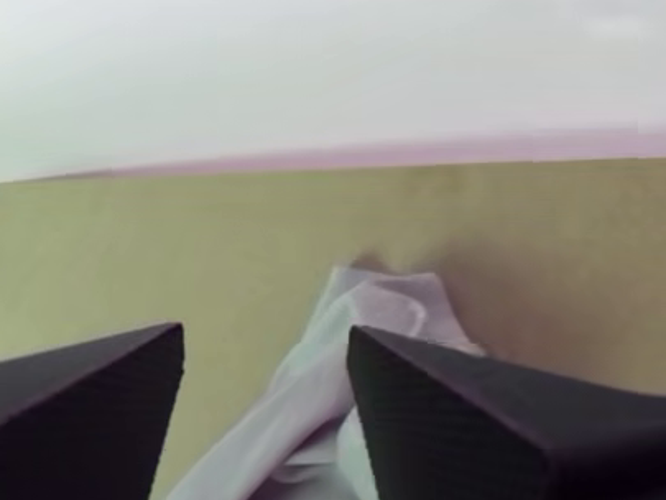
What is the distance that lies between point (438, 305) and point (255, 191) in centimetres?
17.4

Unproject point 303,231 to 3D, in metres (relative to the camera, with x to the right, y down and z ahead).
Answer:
(-0.020, -0.013, 0.384)

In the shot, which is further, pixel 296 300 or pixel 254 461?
pixel 296 300

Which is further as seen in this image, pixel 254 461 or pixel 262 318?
pixel 262 318

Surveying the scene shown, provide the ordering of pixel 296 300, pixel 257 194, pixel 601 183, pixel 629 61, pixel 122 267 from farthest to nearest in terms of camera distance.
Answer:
pixel 122 267 → pixel 257 194 → pixel 296 300 → pixel 601 183 → pixel 629 61

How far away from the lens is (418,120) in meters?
0.351

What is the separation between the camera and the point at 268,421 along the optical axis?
0.915 ft

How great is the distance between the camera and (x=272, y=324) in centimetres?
36.9

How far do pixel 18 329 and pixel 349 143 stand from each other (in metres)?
0.385

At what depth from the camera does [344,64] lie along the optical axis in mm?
318

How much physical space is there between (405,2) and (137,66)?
20.0 centimetres

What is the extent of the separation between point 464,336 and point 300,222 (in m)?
0.144

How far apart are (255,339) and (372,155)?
14.6 centimetres

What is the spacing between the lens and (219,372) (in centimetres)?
37.6

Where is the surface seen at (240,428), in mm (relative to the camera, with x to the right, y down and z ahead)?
(-46, 94, 283)

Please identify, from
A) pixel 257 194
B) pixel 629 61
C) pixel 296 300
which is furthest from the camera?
pixel 257 194

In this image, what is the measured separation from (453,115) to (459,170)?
0.110 feet

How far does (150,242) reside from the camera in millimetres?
455

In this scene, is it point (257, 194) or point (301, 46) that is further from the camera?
point (257, 194)

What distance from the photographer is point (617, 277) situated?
0.274 m

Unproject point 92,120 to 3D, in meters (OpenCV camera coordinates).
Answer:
(-0.205, -0.109, 0.445)

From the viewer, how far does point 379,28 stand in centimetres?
28.3

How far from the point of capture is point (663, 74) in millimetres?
256
